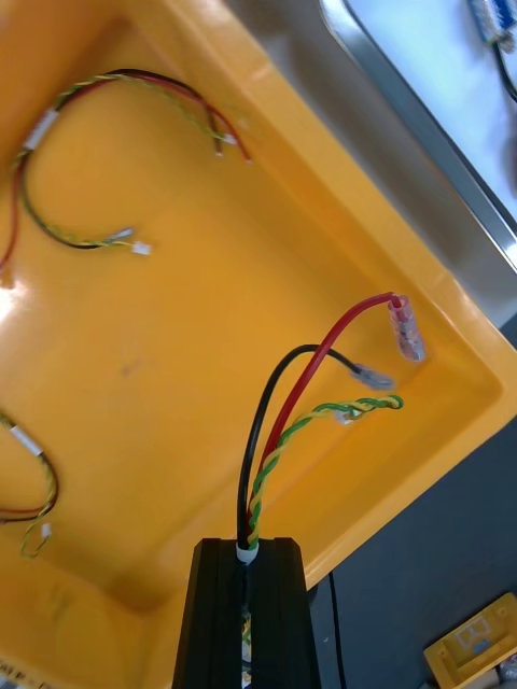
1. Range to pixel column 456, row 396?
~0.25 m
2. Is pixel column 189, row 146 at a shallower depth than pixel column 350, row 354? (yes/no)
yes
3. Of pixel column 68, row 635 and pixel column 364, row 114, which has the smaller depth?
pixel column 364, row 114
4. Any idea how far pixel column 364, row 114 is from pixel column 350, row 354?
~0.14 m
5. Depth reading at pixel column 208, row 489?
~0.30 m
